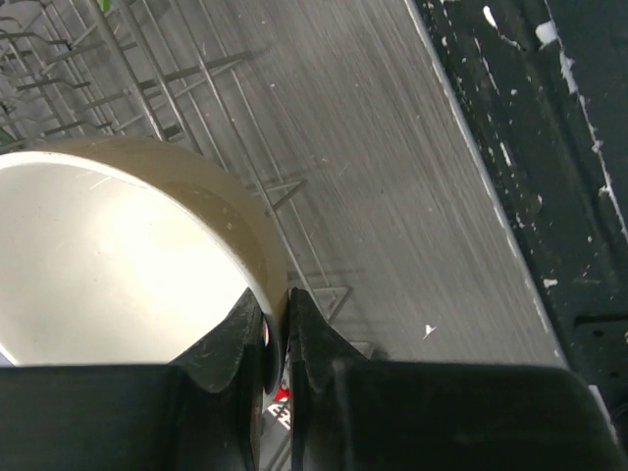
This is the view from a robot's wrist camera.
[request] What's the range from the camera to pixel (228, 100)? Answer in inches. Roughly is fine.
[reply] ~16in
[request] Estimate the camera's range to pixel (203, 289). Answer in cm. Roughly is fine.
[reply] ~18cm
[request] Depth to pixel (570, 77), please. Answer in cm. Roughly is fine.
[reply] ~27cm
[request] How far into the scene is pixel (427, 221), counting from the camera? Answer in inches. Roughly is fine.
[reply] ~14in
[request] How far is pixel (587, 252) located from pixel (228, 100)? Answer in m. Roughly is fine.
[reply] ~0.32m
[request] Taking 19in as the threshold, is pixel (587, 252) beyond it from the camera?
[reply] no
